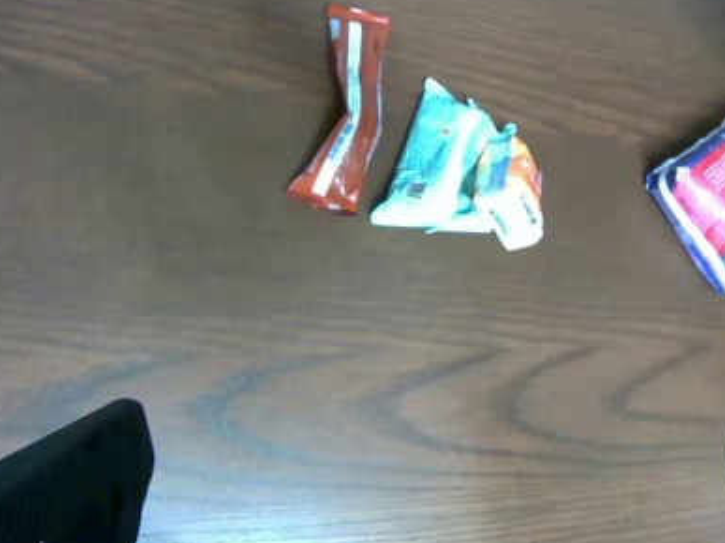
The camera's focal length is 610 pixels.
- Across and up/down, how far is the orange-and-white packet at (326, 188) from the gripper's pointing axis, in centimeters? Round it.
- left by 8 centimeters; down by 9 centimeters
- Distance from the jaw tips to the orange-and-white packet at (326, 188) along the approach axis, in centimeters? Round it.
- 32 centimeters
